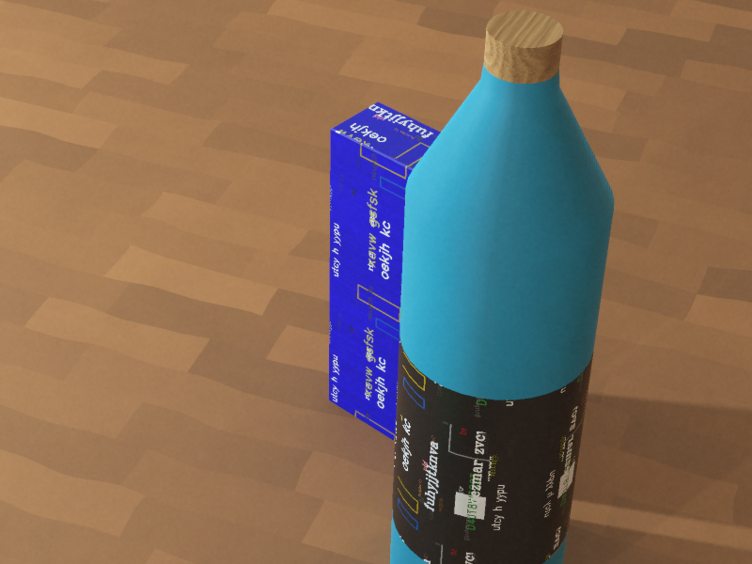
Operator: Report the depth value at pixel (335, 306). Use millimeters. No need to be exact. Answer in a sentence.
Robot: Its depth is about 849 mm.
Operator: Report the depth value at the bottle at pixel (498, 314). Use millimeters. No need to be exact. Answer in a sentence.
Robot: Its depth is about 641 mm.
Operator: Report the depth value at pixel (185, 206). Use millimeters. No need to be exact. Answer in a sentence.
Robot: Its depth is about 1044 mm.
